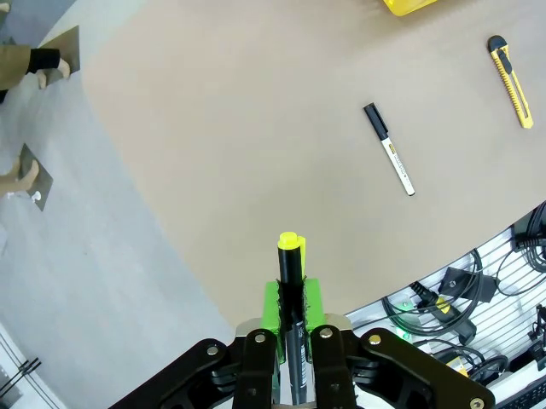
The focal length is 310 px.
### distance camera the spot at pixel (37, 64)
Answer in cm. Format: JSON
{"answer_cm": 115.1}

### depth from camera for the pen at (289, 256)
Answer in cm. Format: JSON
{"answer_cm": 13.6}

### Tell me if the spot at pixel (153, 134) is farther away than the spot at pixel (98, 296). Format: JSON
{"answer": false}

### I'd like the distance from the camera to the spot at pixel (448, 142). Answer in cm. Format: JSON
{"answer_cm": 37.8}

### Which one is deeper in the image, the spot at pixel (168, 48) or the spot at pixel (10, 175)? Format: JSON
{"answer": "spot at pixel (10, 175)"}

### What distance is the spot at pixel (276, 248) from the camera at in cm? Format: JSON
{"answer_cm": 46.4}

